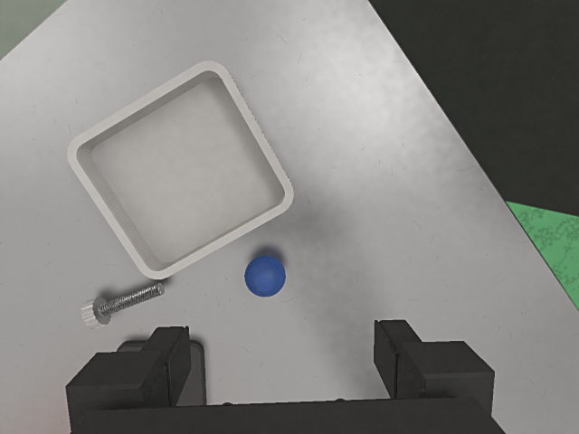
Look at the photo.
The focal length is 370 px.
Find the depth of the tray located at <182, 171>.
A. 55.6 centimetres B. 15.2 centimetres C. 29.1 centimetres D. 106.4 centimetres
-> C.
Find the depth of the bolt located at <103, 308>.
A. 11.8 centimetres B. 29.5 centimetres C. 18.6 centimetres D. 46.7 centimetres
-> B.
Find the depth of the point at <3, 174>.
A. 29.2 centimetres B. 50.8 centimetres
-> A.
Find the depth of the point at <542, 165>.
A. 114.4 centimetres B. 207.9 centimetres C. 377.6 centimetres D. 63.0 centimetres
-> D.
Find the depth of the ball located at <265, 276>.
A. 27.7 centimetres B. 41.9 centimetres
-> A.
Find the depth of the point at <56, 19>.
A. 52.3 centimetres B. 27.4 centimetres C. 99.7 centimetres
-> B.
